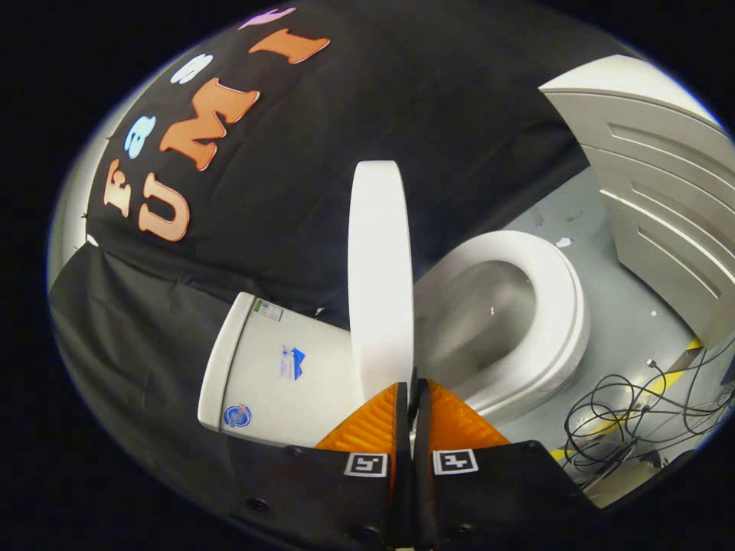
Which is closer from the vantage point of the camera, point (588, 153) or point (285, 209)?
point (588, 153)

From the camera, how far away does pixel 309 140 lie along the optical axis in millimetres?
728

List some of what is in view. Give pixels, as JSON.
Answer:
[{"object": "cabinet", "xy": [681, 200]}, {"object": "lid", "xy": [380, 282]}]

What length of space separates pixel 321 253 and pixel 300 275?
17.9cm

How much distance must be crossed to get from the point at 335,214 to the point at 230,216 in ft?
1.474

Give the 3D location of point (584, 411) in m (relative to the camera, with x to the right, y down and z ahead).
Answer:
(0.473, 0.358, 0.320)

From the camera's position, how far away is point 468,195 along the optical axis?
90.5cm

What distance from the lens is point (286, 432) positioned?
30.8 cm

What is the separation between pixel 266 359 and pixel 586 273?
0.835 m

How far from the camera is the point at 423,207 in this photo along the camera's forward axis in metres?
0.945

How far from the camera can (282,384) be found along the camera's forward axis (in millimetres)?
383

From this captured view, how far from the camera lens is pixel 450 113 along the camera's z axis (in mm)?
662

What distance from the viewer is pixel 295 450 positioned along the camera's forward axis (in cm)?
6.4

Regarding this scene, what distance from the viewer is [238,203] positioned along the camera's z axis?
87.0 centimetres

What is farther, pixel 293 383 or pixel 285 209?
pixel 285 209

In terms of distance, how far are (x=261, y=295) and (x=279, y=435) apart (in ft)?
3.284

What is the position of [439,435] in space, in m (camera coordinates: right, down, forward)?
(0.026, 0.074, 0.079)

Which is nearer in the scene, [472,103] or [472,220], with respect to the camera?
[472,103]
